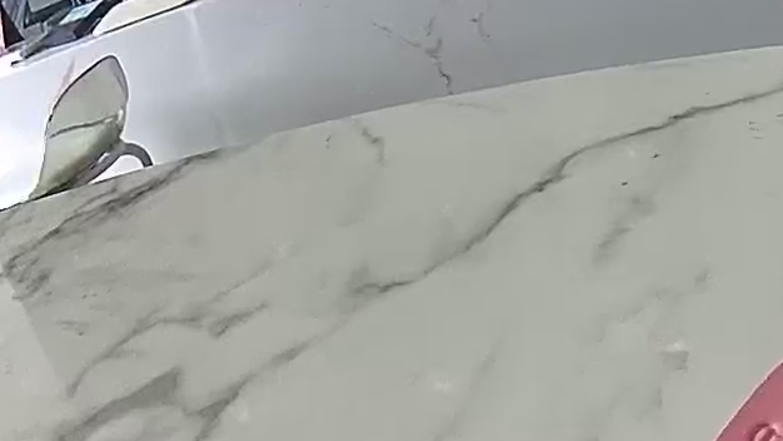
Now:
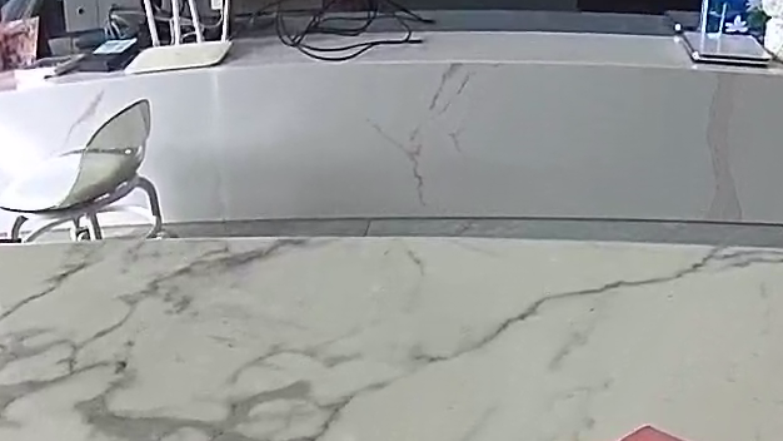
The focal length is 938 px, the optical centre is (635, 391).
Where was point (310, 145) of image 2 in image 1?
[314, 66]
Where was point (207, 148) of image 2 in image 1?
[200, 95]
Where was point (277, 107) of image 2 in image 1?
[266, 31]
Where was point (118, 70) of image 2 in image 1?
[87, 35]
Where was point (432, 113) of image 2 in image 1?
[445, 0]
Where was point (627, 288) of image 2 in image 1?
[708, 116]
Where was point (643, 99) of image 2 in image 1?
out of view
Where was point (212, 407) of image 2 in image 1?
out of view
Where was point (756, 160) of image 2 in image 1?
out of view
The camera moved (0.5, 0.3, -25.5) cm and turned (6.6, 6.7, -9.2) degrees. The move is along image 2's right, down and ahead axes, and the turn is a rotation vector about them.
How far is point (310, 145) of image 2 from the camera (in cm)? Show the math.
In image 1: (314, 66)
Lens distortion: too large to triangulate
Depth ≈ 159.6 cm
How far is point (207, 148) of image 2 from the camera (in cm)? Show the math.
In image 1: (200, 95)
Lens distortion: too large to triangulate
Depth ≈ 156.7 cm
